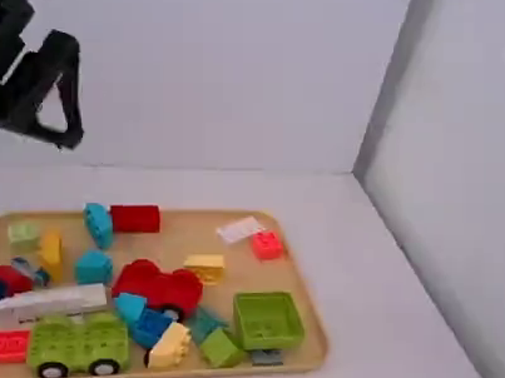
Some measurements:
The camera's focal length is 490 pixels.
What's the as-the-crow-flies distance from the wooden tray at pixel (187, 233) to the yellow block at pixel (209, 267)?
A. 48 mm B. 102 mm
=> B. 102 mm
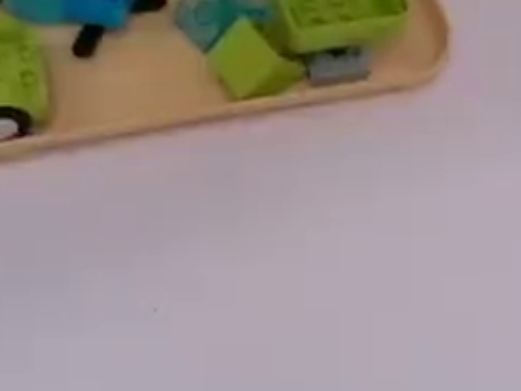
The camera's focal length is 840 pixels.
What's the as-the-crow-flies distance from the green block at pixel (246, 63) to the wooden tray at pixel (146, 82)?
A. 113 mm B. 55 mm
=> B. 55 mm
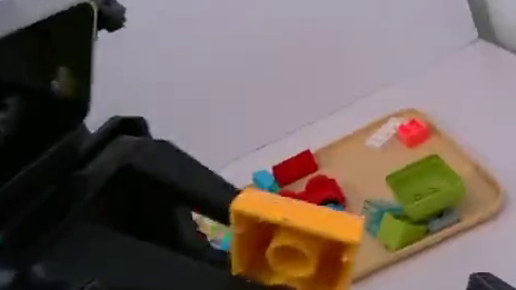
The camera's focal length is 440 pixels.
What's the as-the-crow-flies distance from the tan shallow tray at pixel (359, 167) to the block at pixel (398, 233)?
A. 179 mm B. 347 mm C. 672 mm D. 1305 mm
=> A. 179 mm
